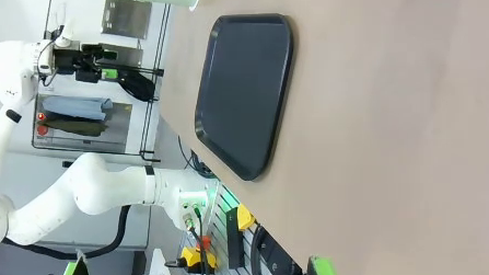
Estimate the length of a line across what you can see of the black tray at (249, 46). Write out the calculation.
Physical span ~ 26.5 cm
Edge pixels: (227, 165), (257, 15)
Apparent span = sqrt((257 - 227)**2 + (165 - 15)**2) = 153 px
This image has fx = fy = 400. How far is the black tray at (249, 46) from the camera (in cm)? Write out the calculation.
Depth = focal length * physical span / apparent span = 400 * 26.5 / 153 = 69.3 cm
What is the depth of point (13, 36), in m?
3.90
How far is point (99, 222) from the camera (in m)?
4.89
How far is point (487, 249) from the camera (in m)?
0.24
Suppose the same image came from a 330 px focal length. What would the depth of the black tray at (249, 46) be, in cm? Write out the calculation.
Depth = focal length * physical span / apparent span = 330 * 26.5 / 153 = 57.2 cm
